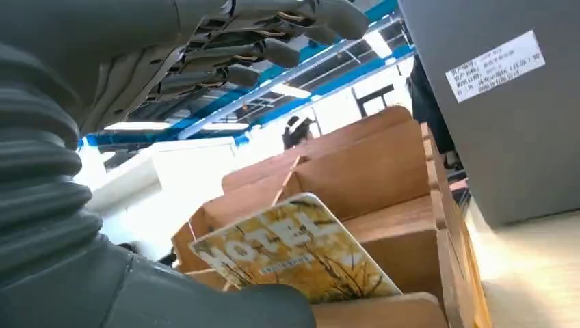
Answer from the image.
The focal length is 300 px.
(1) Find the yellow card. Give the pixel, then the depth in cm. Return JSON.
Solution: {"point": [294, 249], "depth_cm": 9}
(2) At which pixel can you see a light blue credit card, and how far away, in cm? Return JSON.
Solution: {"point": null, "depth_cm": null}
